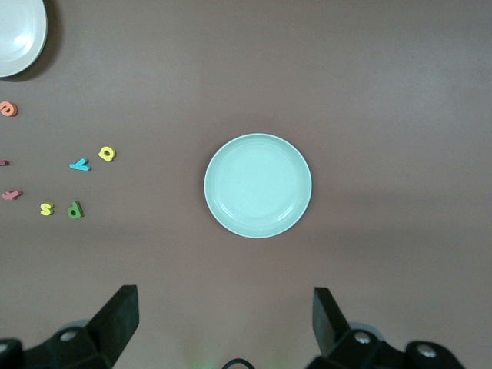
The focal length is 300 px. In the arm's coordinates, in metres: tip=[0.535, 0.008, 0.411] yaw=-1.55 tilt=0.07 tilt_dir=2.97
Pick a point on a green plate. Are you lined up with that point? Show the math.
Green plate: at (257, 185)
Going straight down, the gripper lands at: (242, 177)
Gap right in the image ≈ 0.029 m
Gap up in the image ≈ -0.017 m
Image right, in the arm's axes = (cos(yaw), sin(yaw)) = (cos(-1.55), sin(-1.55)) = (0.021, -1.000)
Image up, in the arm's axes = (-sin(yaw), cos(yaw)) = (1.000, 0.021)
Move = gap right × image right + gap up × image up = 0.029 × (0.021, -1.000) + (-0.017) × (1.000, 0.021) = (-0.016, -0.029) m
Target = tip + move = (0.535, 0.008) + (-0.016, -0.029) = (0.519, -0.021) m
Distance to move = √((-0.016)² + (-0.029)²) = 0.033 m
Lined up (within 0.02 m)? 0.033 ≥ 0.02, so no
